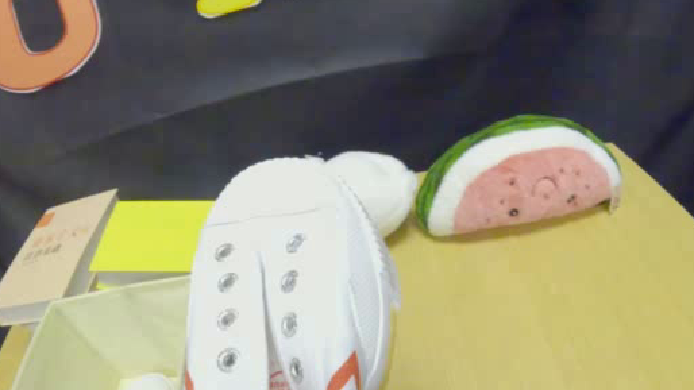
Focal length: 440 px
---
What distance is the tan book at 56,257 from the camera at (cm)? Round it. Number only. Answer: 47
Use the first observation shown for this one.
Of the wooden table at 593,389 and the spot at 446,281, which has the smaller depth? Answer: wooden table at 593,389
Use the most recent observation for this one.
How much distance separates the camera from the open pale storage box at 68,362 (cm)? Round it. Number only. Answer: 30
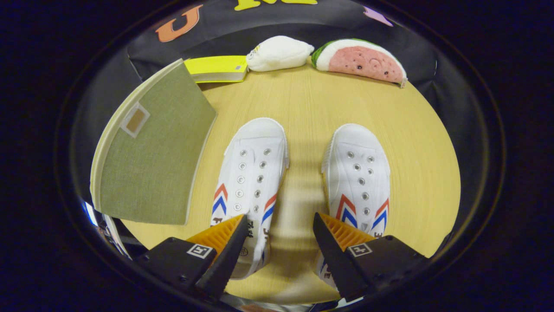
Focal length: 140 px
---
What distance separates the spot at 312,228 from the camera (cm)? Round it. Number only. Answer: 14
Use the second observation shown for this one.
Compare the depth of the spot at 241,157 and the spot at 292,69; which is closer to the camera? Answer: spot at 241,157
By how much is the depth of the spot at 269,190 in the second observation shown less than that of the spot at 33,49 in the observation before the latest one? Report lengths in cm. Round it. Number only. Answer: 38
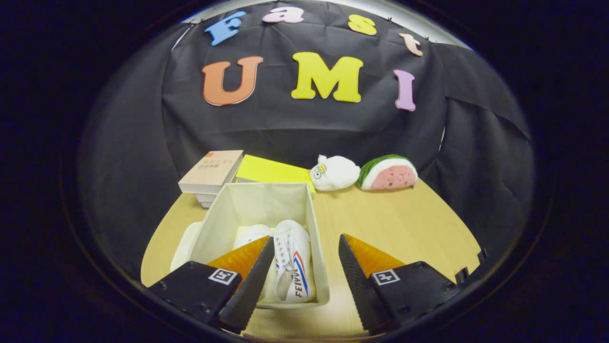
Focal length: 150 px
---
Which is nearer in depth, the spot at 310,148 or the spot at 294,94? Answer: spot at 294,94
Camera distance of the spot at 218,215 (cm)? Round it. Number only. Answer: 23
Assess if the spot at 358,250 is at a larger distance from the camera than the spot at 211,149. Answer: no
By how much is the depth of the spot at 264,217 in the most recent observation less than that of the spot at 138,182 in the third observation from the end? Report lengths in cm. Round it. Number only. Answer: 37
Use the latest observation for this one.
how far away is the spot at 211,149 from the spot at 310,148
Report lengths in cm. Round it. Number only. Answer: 46
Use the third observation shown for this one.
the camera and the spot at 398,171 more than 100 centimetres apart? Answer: no
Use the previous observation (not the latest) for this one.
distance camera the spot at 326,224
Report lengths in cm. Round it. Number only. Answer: 11
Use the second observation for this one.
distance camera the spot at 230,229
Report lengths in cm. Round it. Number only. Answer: 10
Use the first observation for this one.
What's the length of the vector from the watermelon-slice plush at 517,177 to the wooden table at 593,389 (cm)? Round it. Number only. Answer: 27
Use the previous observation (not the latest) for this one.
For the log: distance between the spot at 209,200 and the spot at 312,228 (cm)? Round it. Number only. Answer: 15
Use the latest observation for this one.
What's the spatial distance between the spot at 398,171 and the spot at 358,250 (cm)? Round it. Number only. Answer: 47
